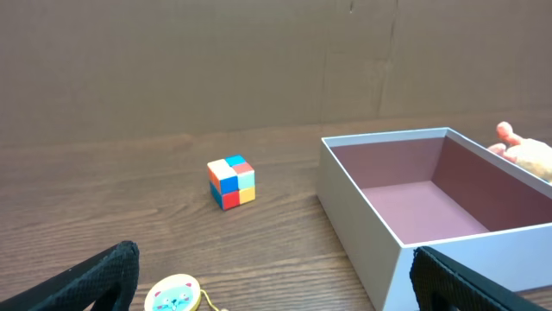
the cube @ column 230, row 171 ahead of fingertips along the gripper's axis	25cm
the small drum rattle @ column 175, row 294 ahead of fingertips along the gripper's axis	11cm
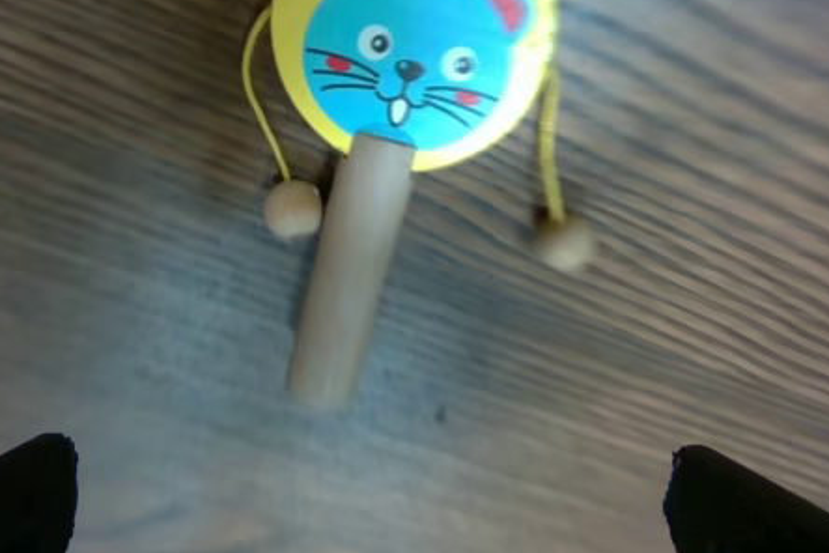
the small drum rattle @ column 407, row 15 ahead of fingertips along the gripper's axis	4cm
